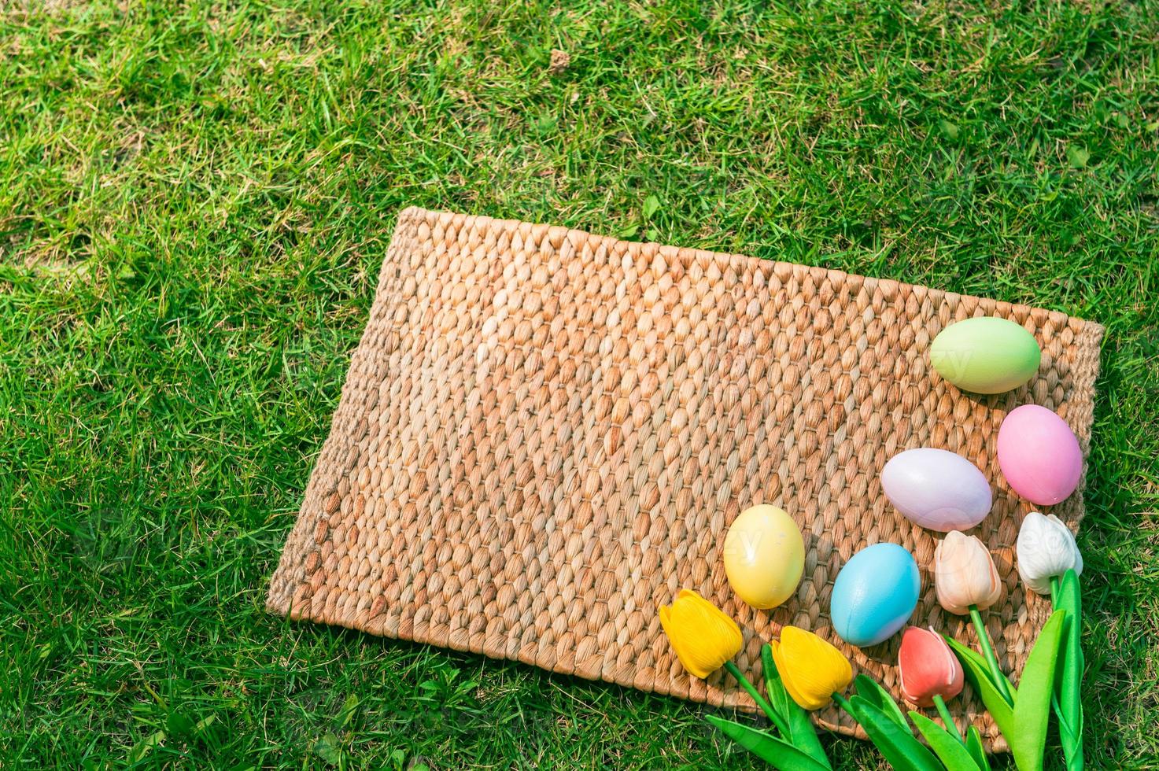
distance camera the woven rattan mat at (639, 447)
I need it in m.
approx. 0.68 meters
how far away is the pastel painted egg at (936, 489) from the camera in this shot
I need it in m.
approx. 0.64 meters
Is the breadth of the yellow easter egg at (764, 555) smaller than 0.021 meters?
no
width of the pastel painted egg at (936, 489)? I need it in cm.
approx. 4 centimeters
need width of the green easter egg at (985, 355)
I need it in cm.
approx. 4 centimeters
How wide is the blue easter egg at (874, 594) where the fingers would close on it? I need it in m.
approx. 0.04 meters
